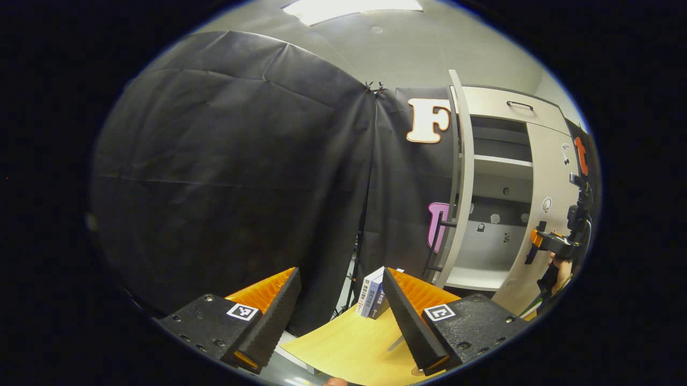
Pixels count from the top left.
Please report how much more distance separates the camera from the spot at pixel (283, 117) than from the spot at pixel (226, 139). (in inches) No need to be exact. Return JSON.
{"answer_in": 4}
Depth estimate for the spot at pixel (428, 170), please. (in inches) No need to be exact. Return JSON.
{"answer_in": 28}
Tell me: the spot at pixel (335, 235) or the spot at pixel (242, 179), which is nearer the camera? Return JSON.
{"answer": "spot at pixel (242, 179)"}
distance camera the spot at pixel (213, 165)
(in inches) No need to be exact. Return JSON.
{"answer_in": 12}
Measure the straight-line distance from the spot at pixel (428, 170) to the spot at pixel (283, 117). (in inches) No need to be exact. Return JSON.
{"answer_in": 25}
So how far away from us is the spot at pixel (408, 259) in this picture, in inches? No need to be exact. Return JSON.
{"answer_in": 30}
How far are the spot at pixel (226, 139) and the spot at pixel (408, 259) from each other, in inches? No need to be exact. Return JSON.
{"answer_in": 36}
